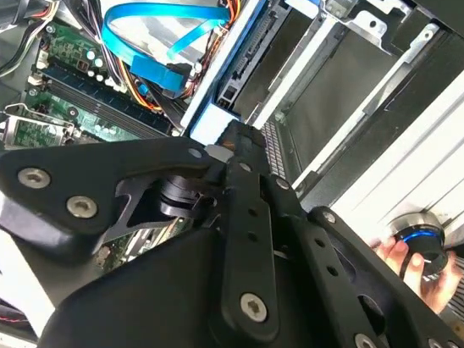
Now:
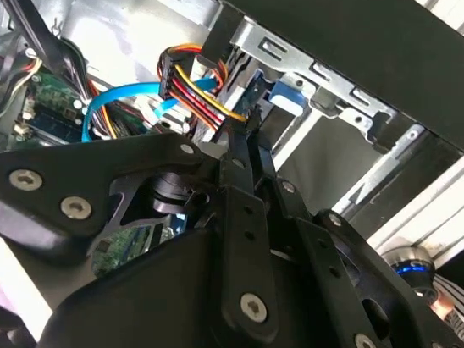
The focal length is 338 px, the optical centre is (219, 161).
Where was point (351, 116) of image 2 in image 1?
[366, 21]
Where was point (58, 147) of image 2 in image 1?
on the gripper
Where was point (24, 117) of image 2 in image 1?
[38, 66]
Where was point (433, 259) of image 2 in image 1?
[443, 226]
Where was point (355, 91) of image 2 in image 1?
out of view
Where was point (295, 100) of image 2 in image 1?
[311, 1]
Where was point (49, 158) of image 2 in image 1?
on the gripper
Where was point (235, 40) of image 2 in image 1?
out of view
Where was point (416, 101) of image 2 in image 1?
out of view
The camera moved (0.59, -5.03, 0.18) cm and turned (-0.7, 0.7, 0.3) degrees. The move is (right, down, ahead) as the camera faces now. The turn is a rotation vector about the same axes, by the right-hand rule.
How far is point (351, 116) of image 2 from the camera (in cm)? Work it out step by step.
Same point in image 1: (366, 21)
Lens distortion: small
Corrected for the turn = (366, 21) rotated by (0.7, -0.7, -0.3) degrees = (361, 16)
Shift in y = 16 - 116 = -100 px
Pixels from centre = 16 - 161 = -145 px
Depth = (focal length * move down - pixels from centre * move ahead) / shift = (338 * (-5.03) - (-145) * 0.18) / (-100) = (-1700.14 - (-26.1)) / (-100) = -1674.04 / (-100) = 16.7 cm
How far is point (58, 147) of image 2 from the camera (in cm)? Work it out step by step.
Same point in image 1: it moves with the camera, so can't triangulate
Estimated depth ≈ 8.3 cm
